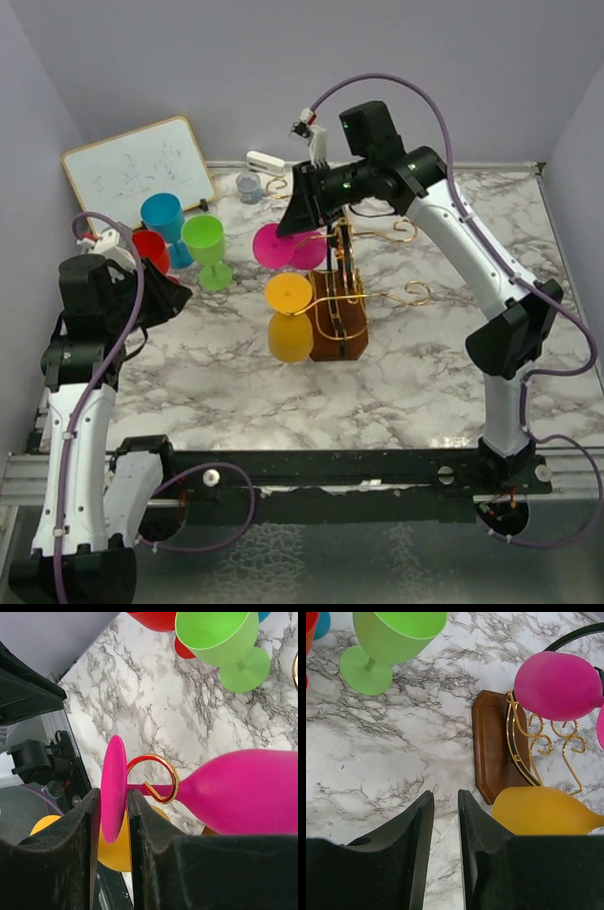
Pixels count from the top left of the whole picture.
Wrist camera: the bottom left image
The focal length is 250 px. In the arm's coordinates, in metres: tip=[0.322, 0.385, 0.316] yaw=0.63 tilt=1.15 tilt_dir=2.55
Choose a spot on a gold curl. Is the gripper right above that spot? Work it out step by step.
Gold curl: pixel (158, 776)
Going straight down, the gripper lands at: (230, 795)
Gap right in the picture ≈ -0.128 m
Gap up in the picture ≈ 0.038 m
Picture right, in the arm's axes = (cos(yaw), sin(yaw)) = (cos(0.63), sin(0.63)) = (0.808, 0.589)
Picture up, in the arm's axes = (-sin(yaw), cos(yaw)) = (-0.589, 0.808)
Move = gap right · picture right + gap up · picture up = -0.128 · (0.808, 0.589) + 0.038 · (-0.589, 0.808) = (-0.126, -0.045) m
Goal = tip + move = (0.322, 0.385) + (-0.126, -0.045) = (0.196, 0.340) m
Distance to move = √((-0.126)² + (-0.045)²) = 0.134 m
Lined up (within 0.02 m)? 0.134 ≥ 0.02, so no
